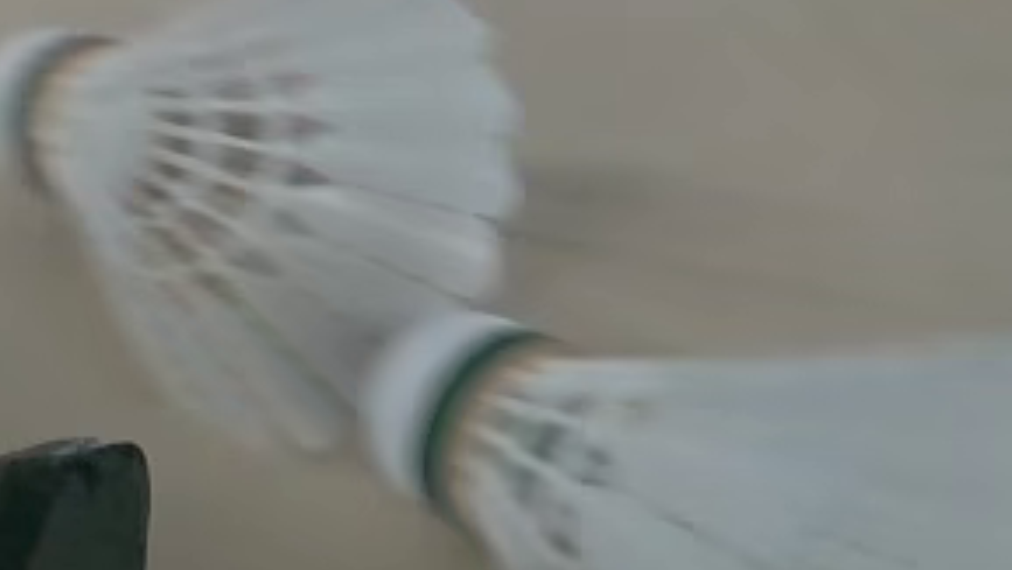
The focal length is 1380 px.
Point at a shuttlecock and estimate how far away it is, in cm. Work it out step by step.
Pixel: (285, 176)
Edges: (106, 292), (478, 17)
Size in the image = √((478 − 106)² + (292 − 17)²) = 463 px
Real size ≈ 6.8 cm
Depth = focal length × real size / size in the image = 1380 × 6.8 / 463 = 20.3 cm
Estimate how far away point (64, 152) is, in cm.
19.7
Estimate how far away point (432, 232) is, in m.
0.196
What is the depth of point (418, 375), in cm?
16.5
